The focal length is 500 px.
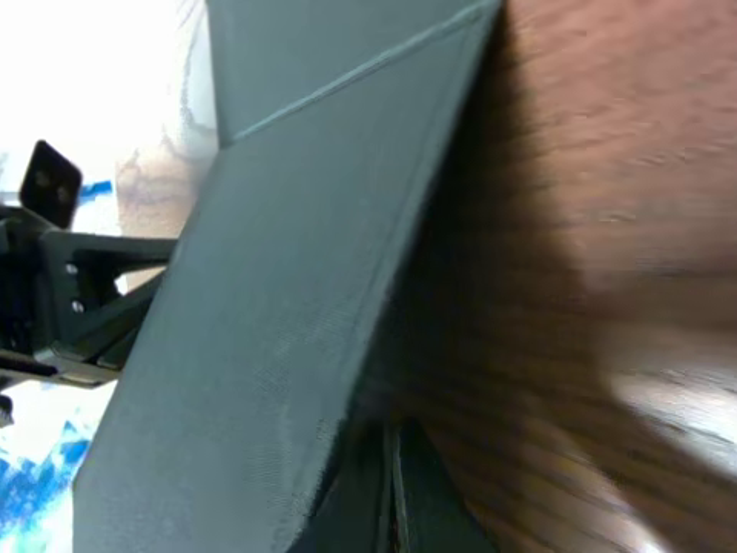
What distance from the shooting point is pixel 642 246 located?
7.2cm

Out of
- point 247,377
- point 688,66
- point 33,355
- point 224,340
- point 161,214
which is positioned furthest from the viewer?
point 161,214

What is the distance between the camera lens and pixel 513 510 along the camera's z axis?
0.101 m

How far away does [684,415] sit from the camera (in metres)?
0.069

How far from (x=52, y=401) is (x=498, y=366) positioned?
118.7cm

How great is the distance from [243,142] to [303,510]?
172mm

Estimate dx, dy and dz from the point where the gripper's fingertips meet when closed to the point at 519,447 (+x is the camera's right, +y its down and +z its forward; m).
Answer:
(0.027, 0.000, 0.004)

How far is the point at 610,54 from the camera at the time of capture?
0.241ft

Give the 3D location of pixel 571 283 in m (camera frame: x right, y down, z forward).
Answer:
(0.035, 0.001, 0.084)

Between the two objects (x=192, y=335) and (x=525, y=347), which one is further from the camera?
(x=192, y=335)

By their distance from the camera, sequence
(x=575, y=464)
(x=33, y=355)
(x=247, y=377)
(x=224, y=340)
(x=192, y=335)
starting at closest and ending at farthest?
1. (x=575, y=464)
2. (x=247, y=377)
3. (x=224, y=340)
4. (x=192, y=335)
5. (x=33, y=355)

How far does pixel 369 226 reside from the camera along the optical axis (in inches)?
3.99

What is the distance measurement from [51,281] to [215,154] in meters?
0.104

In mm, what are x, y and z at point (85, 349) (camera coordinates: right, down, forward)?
(-137, 35, 244)

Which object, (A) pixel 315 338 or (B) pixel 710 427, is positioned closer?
(B) pixel 710 427

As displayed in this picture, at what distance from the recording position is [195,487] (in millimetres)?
122

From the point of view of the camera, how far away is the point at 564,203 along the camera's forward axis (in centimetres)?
8.3

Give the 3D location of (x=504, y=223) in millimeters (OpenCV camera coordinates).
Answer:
(27, -10, 96)

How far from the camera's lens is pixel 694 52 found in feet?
0.206

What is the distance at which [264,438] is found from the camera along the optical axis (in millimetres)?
102

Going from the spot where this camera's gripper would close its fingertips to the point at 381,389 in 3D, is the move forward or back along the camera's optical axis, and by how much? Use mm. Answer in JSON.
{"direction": "forward", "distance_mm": 48}

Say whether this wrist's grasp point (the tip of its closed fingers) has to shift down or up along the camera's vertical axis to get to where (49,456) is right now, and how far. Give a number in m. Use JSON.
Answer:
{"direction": "down", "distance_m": 0.339}

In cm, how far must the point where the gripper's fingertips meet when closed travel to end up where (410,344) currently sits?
3.8

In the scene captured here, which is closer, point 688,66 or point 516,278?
point 688,66

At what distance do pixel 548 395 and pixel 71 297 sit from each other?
0.241 meters

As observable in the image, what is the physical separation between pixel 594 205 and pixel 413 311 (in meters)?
0.057

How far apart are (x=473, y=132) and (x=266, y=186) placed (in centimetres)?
8.5
